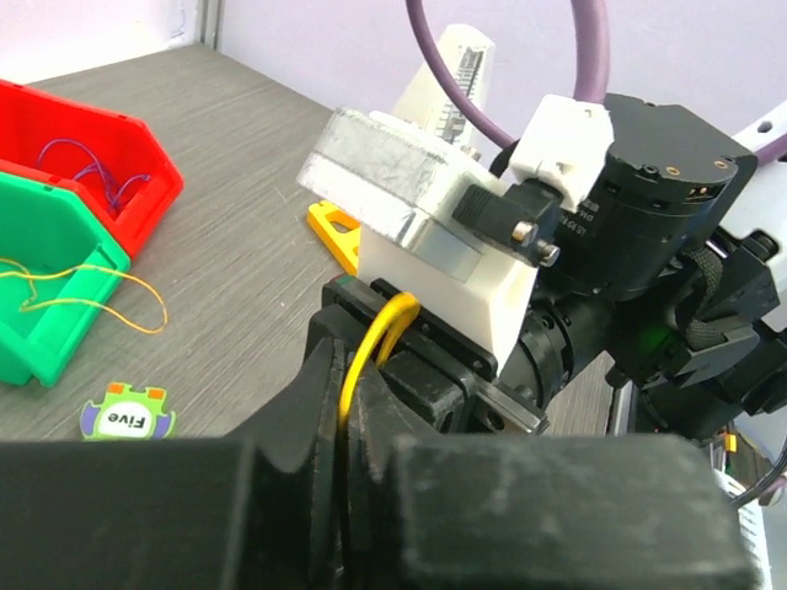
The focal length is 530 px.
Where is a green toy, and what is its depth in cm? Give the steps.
Position in the image: (128, 417)
Endpoints: (83, 411), (162, 411)
Size in the image = 162 - 83 = 79 px
True size ≈ 4.6 cm
Depth = focal length · true size / size in the image = 530 · 4.6 / 79 = 30.9 cm
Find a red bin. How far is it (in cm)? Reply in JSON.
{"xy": [74, 146], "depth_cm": 46.9}
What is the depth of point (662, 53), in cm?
59.6
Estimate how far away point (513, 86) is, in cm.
68.3
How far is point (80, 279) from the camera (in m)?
0.36
